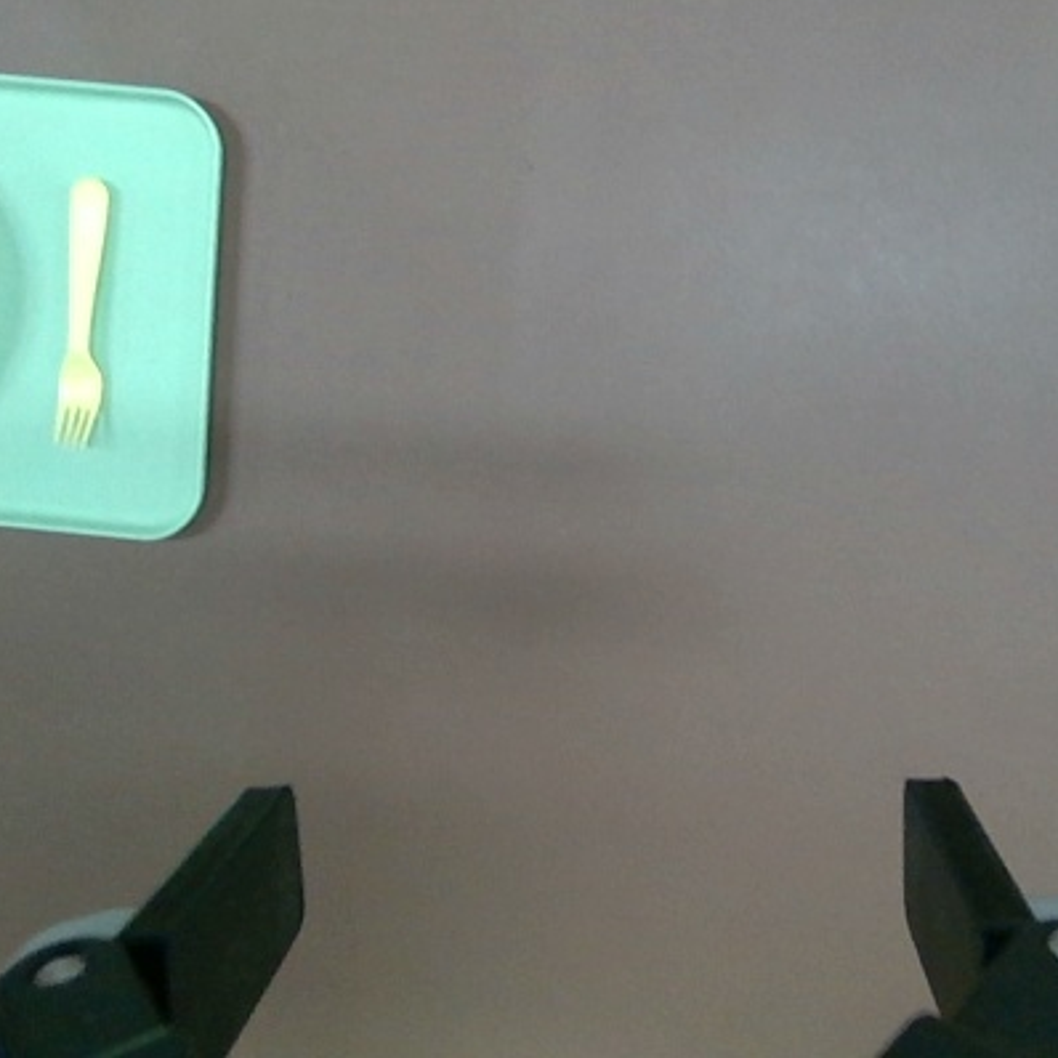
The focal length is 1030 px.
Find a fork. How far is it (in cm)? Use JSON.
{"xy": [89, 200], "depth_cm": 60.1}
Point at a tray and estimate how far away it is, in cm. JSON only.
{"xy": [6, 142], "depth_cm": 60.2}
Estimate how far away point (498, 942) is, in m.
0.642
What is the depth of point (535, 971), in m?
0.643
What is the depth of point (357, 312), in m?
0.608
